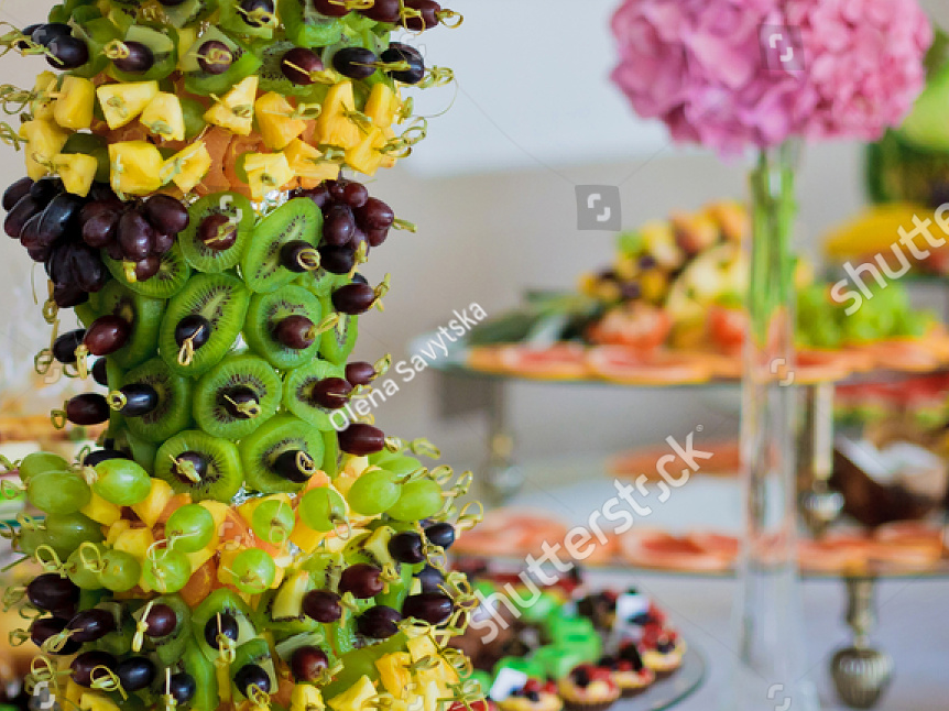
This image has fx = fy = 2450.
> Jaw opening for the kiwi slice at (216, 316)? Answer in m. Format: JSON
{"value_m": 0.05}
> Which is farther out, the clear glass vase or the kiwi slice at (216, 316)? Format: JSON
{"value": "clear glass vase"}
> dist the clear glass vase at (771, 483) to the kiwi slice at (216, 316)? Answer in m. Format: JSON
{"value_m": 0.72}
